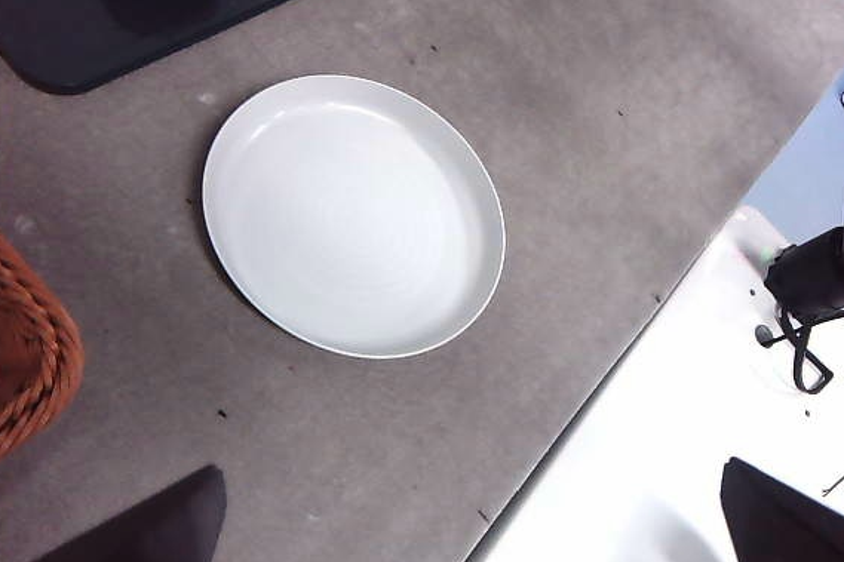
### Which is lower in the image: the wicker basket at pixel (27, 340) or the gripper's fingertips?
the gripper's fingertips

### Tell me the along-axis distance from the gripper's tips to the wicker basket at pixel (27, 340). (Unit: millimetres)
153 mm

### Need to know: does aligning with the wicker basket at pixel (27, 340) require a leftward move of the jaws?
yes

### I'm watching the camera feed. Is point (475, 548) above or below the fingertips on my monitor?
below

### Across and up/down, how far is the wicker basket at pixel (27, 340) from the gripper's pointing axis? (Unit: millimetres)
left by 185 mm, then down by 35 mm

